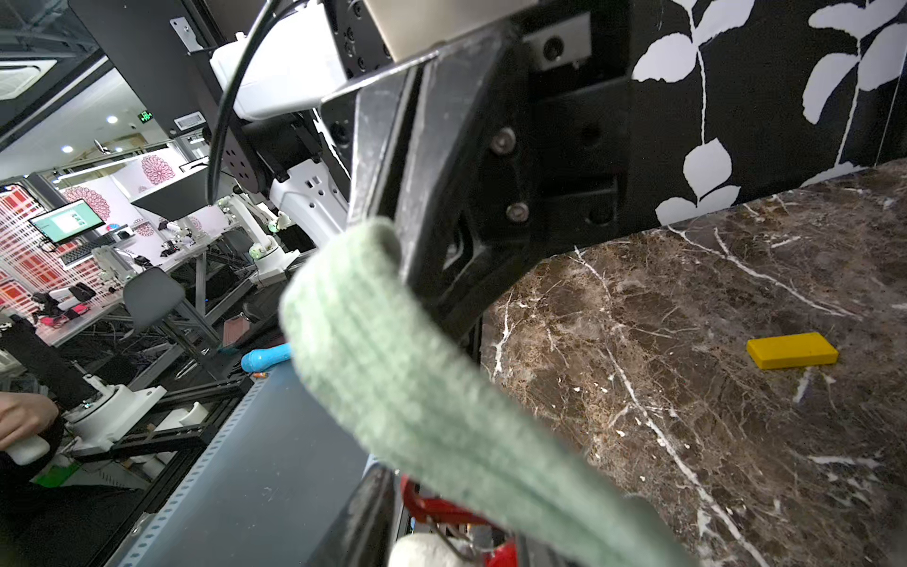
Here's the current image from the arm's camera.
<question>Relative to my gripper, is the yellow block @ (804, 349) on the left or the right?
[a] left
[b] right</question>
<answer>b</answer>
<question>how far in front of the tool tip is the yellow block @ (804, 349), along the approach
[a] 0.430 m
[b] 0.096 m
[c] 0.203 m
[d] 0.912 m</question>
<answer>c</answer>
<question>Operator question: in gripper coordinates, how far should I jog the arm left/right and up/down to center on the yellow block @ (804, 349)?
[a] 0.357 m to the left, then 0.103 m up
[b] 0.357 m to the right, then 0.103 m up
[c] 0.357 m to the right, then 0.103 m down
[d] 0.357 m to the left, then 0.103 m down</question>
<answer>c</answer>
